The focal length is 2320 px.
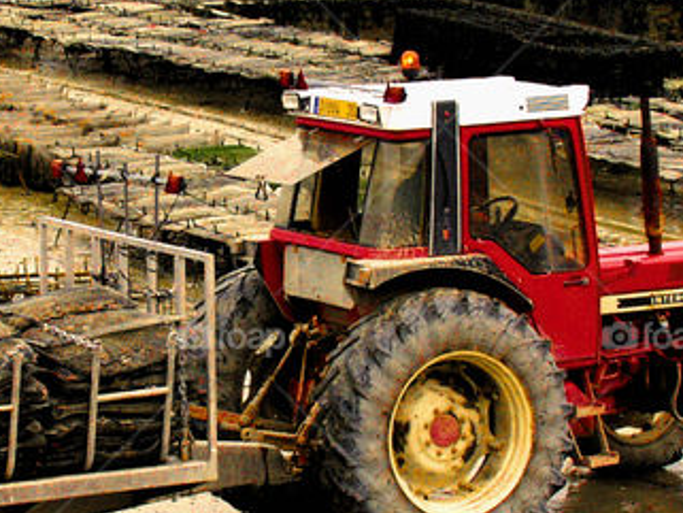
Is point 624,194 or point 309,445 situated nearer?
point 309,445

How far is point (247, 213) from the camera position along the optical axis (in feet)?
71.0

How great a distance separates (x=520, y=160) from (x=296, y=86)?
1294 millimetres

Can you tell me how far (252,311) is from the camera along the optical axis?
12.2 m

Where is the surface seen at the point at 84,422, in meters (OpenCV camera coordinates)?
(-1.22, 0.79, 10.99)

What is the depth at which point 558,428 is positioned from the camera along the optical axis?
39.5 ft

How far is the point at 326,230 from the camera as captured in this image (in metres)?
12.0

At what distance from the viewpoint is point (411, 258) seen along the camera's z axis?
11.7 meters

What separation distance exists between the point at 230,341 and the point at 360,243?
933mm

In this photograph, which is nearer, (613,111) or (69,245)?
(69,245)

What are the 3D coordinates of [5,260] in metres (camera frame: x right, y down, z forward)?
(-3.11, 0.04, 21.35)

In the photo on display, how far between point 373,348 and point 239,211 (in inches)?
413

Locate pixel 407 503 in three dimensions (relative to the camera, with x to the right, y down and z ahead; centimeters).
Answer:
(33, 124, 1172)

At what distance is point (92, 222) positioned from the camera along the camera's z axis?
23.1 meters

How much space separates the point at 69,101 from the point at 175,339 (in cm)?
1827

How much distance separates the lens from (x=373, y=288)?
38.1ft

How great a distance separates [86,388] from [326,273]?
153 cm

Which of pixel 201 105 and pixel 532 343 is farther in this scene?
pixel 201 105

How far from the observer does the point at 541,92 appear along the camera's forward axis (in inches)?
474

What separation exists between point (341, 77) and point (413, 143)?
19.8 meters

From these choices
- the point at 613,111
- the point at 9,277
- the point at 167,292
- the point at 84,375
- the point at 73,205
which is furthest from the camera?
the point at 613,111

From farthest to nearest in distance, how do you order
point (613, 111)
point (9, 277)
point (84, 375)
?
point (613, 111) → point (9, 277) → point (84, 375)

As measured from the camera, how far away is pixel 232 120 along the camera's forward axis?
30.4m
